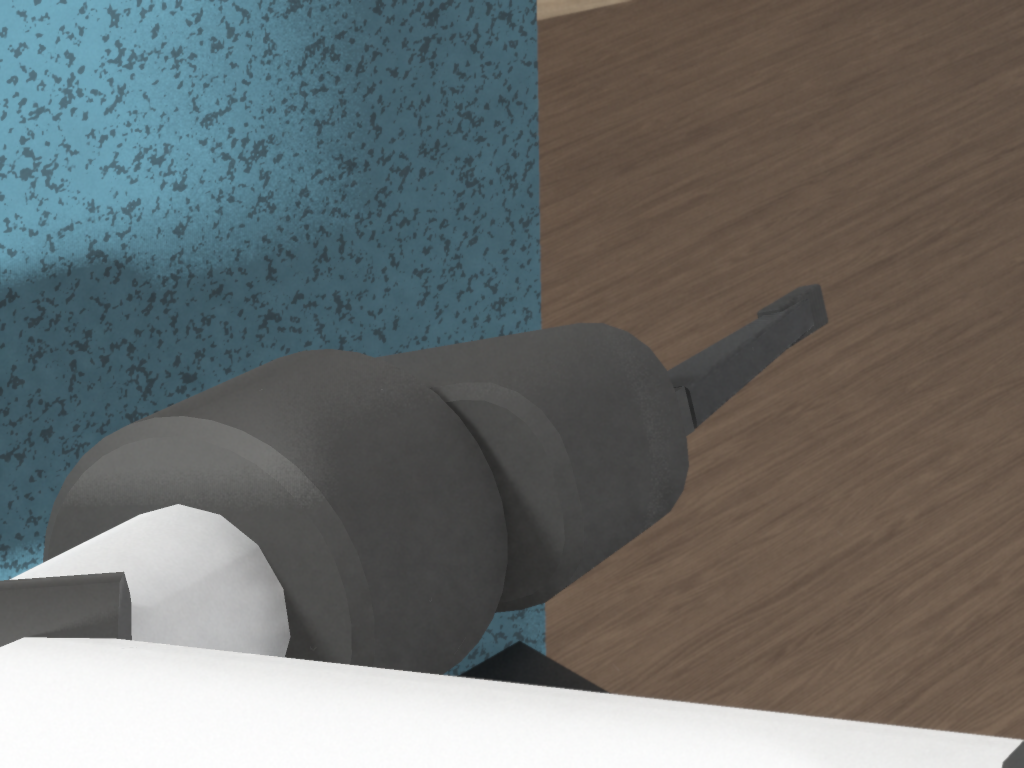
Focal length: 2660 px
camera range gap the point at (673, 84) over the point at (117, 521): 305.0 centimetres
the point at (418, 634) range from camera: 48.6 centimetres
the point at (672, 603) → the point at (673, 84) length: 122.2 centimetres
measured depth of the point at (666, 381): 55.4 centimetres
